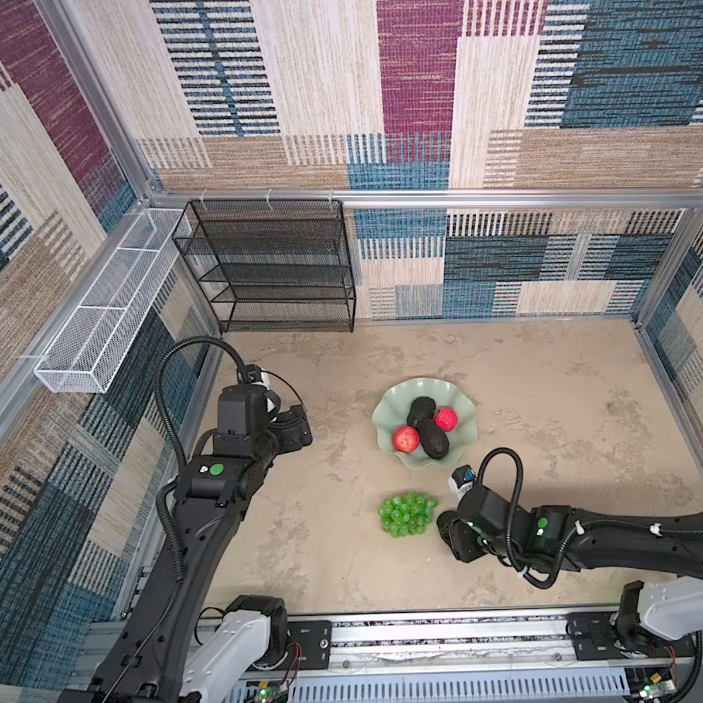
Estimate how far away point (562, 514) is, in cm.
60.6
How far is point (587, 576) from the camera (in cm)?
81.8
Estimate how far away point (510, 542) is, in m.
0.65
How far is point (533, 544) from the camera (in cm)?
60.1
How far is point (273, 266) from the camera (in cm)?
112.6
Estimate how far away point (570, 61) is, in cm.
78.1
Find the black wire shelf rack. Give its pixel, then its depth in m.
(283, 264), 1.123 m
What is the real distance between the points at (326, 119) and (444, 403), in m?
0.63
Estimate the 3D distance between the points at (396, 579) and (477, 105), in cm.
89.3
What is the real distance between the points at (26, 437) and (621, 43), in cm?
114.3
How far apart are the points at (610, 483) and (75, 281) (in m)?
1.08
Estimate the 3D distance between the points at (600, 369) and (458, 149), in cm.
63.2
